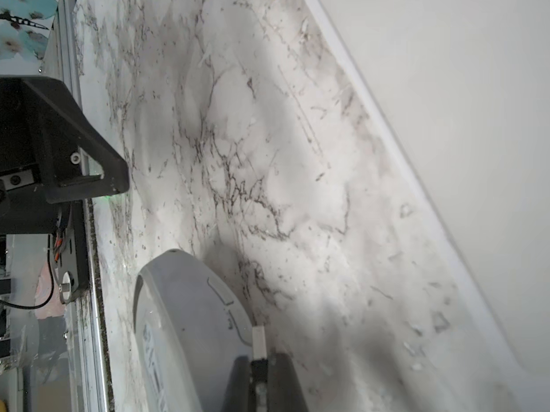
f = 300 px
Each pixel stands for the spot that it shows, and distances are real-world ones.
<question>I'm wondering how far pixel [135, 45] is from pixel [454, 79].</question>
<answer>24.6 centimetres</answer>
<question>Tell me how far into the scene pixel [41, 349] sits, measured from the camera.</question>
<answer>39.7 centimetres</answer>
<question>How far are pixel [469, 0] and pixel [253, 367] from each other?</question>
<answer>11.2 centimetres</answer>
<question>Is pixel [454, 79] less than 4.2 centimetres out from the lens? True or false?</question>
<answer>False</answer>
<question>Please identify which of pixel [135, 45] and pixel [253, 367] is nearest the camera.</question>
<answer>Pixel [253, 367]</answer>
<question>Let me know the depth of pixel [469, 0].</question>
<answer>8.4 centimetres</answer>
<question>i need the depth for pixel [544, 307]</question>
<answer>7.2 centimetres</answer>
